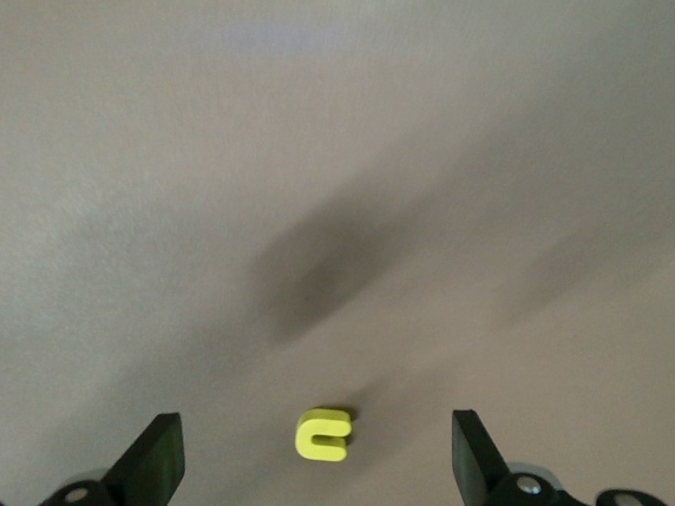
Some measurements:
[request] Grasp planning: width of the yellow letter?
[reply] 1.0 inches
